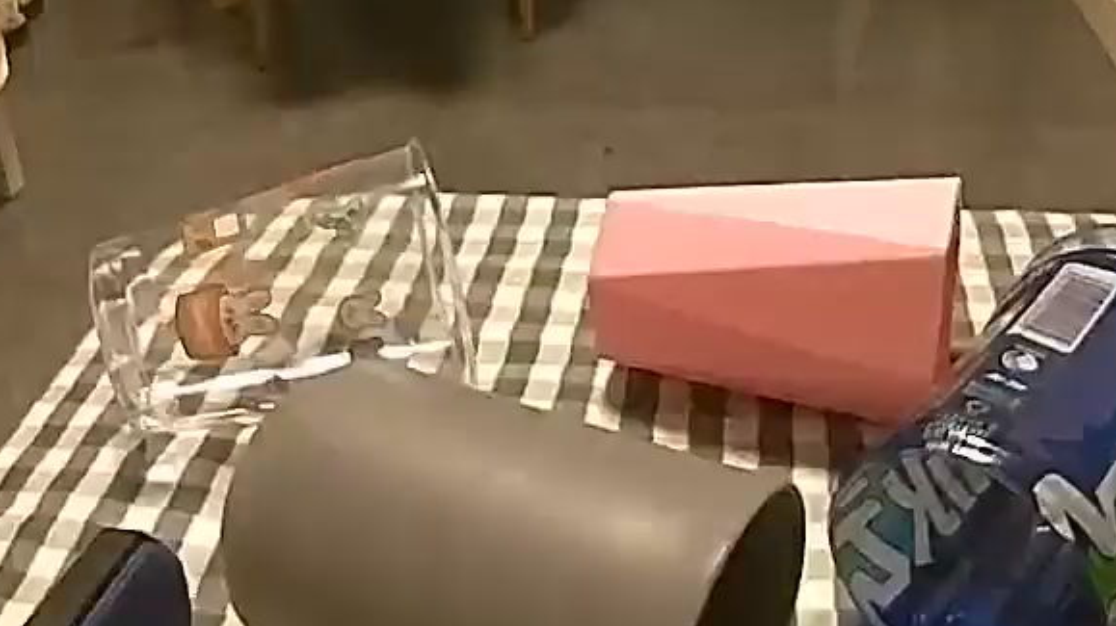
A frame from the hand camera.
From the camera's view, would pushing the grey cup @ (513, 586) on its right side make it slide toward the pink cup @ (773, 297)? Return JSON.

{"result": "no"}

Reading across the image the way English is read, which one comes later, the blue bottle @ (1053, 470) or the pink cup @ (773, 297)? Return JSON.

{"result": "the blue bottle"}

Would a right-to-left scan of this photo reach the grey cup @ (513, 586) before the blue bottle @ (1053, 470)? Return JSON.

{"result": "no"}

